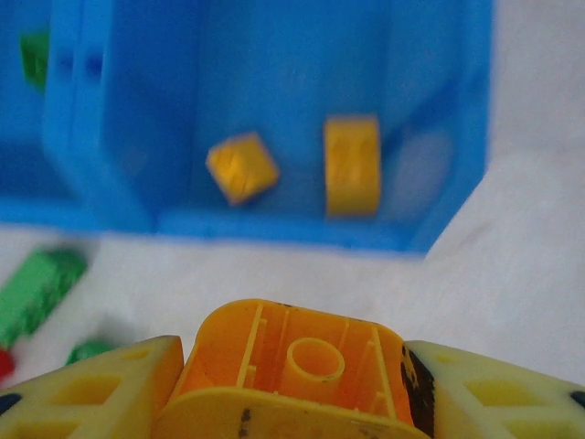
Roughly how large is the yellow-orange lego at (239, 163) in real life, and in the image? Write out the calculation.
Real size ≈ 3.6 cm
Edge pixels: (226, 140), (257, 193)
Apparent size = sqrt((257 - 226)^2 + (193 - 140)^2) = 61 px
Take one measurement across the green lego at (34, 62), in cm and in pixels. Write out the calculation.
Real size ≈ 3.0 cm
Edge pixels: (34, 33), (34, 84)
Apparent size = 84 - 33 = 51 px
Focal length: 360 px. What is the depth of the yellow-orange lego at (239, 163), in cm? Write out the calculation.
Depth = focal length * real size / apparent size = 360 * 3.6 / 61 = 21.2 cm
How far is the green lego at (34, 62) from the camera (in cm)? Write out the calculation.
Depth = focal length * real size / apparent size = 360 * 3.0 / 51 = 21.2 cm
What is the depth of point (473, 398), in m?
0.062
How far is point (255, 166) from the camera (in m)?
0.217
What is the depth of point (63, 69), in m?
0.129
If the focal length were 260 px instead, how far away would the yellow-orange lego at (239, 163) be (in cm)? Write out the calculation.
Depth = focal length * real size / apparent size = 260 * 3.6 / 61 = 15.3 cm
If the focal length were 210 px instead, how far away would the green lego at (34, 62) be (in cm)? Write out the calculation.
Depth = focal length * real size / apparent size = 210 * 3.0 / 51 = 12.4 cm
